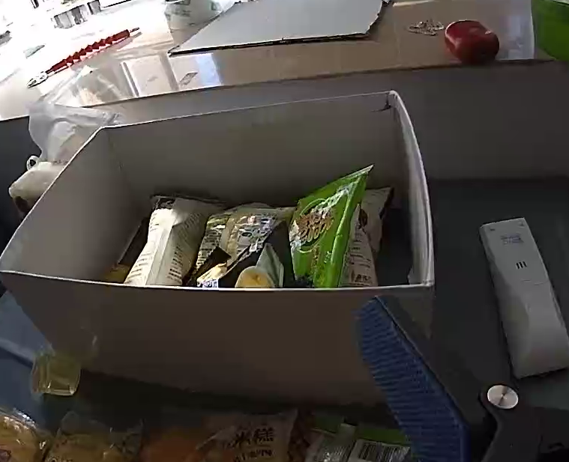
The spot at pixel (375, 162) appears at a camera distance of 38.7cm.
From the spot at pixel (161, 213) to the spot at pixel (211, 212) it is 4.7cm.
Seen from the camera, the spot at pixel (161, 213) lies at a depth of 40.7cm.
The picture puts the spot at pixel (287, 149) at a depth of 39.8cm.
